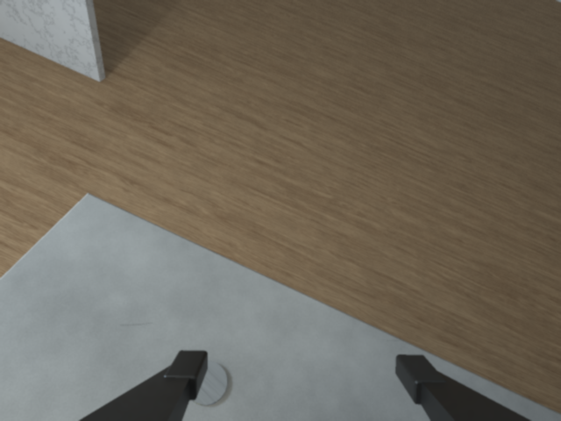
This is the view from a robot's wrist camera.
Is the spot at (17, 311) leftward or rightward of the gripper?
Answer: Left
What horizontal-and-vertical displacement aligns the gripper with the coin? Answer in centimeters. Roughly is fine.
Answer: 5 centimeters left, then 5 centimeters down
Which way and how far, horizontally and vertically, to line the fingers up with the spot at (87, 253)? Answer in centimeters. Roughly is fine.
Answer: 14 centimeters left, then 2 centimeters up
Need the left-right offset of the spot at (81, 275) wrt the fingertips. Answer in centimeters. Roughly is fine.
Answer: 13 centimeters left
